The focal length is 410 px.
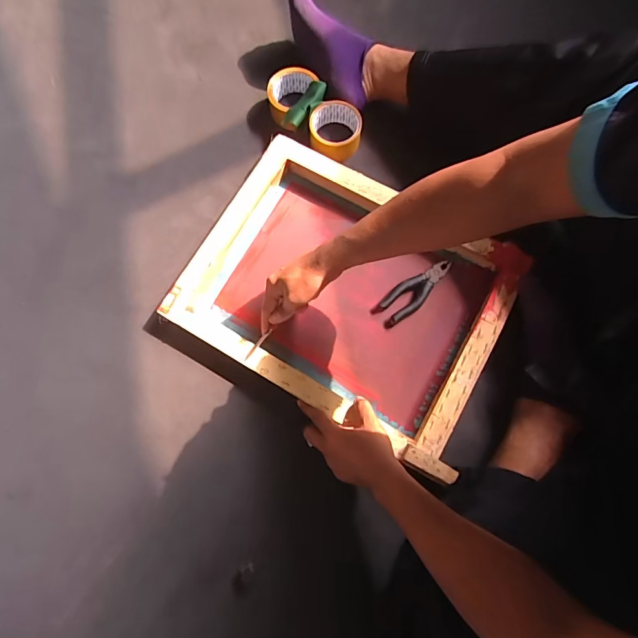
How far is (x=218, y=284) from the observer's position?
66.7 cm

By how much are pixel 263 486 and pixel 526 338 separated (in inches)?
18.03

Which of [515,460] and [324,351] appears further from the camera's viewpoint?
[324,351]

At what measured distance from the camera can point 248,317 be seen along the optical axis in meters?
0.665

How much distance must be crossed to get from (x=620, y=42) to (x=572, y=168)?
0.990 ft

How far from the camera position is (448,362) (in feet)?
2.110

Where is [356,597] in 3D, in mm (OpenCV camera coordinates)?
(51, 382, 569)

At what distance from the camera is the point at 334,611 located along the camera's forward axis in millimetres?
558

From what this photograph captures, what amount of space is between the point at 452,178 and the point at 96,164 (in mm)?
612

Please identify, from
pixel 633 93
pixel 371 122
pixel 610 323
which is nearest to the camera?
pixel 633 93

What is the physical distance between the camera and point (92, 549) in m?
0.585

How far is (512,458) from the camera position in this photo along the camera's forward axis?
560 millimetres

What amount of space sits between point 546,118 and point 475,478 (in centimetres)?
51.5

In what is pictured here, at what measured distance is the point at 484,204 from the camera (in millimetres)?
423

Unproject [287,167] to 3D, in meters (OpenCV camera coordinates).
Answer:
(-0.054, -0.255, 0.690)

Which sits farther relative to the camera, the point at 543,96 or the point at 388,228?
the point at 543,96

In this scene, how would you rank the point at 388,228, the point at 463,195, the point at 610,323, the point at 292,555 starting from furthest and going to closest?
the point at 292,555 → the point at 610,323 → the point at 388,228 → the point at 463,195

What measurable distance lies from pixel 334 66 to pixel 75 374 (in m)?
0.688

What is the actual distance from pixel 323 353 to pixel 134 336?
325 millimetres

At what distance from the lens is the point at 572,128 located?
0.362 meters

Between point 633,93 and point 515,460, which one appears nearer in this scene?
point 633,93

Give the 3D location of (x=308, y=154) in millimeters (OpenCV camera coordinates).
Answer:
(-18, -276, 687)

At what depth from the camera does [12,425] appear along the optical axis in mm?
613
